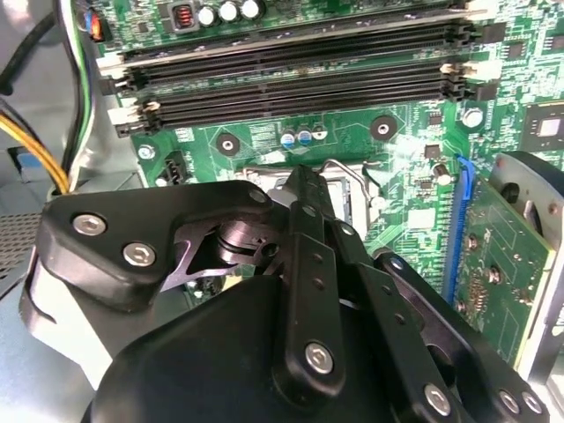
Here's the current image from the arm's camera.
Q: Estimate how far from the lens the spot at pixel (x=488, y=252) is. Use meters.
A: Approximately 0.145 m.
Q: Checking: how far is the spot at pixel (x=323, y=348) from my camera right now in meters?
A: Approximately 0.067 m.
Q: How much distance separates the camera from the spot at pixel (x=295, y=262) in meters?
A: Approximately 0.090 m.
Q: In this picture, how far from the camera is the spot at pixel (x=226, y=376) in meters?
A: Approximately 0.060 m.
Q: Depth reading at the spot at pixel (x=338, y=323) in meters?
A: Approximately 0.076 m.
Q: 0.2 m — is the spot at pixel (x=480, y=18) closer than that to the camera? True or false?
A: True.
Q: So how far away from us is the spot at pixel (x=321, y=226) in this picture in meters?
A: Approximately 0.116 m.
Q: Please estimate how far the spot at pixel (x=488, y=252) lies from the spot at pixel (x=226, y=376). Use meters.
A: Approximately 0.129 m.
